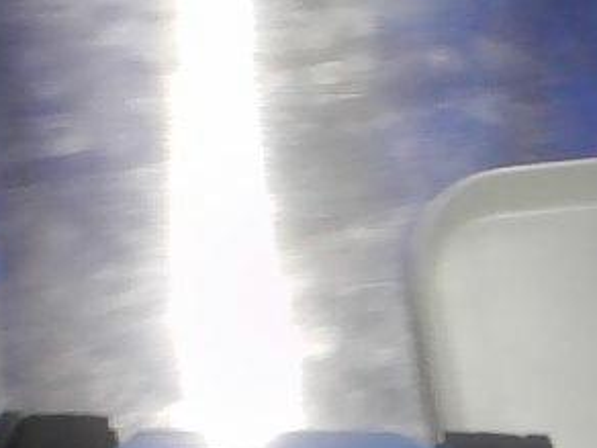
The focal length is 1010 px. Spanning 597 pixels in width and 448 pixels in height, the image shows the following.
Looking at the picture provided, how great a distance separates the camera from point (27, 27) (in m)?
0.339

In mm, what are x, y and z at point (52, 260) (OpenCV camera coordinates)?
(-76, 11, 311)

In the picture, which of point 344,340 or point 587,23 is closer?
point 344,340

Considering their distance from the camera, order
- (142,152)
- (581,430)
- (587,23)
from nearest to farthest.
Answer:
(581,430) < (142,152) < (587,23)

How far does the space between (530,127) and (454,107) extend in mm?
25

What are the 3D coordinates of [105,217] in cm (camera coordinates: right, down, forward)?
(-6.1, -0.2, 31.7)

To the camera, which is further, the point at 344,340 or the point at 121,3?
the point at 121,3

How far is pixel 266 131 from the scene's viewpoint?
332 millimetres

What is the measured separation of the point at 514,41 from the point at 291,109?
0.260ft

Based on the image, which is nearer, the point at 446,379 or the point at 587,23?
the point at 446,379

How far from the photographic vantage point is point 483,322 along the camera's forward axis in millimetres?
308

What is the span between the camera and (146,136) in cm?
32.8

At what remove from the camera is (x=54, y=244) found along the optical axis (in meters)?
0.313

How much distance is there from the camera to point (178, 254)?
0.315 metres

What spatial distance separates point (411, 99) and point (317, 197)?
0.155 ft

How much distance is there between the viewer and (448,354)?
303 mm

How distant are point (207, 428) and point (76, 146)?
10.1 cm

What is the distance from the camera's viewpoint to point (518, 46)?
0.349 meters

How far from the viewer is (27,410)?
0.963 ft

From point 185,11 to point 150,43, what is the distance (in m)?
0.017

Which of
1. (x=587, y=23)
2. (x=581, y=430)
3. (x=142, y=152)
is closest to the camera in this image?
(x=581, y=430)

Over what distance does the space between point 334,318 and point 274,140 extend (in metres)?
0.063

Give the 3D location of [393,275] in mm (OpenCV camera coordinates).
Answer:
(30, 16, 316)
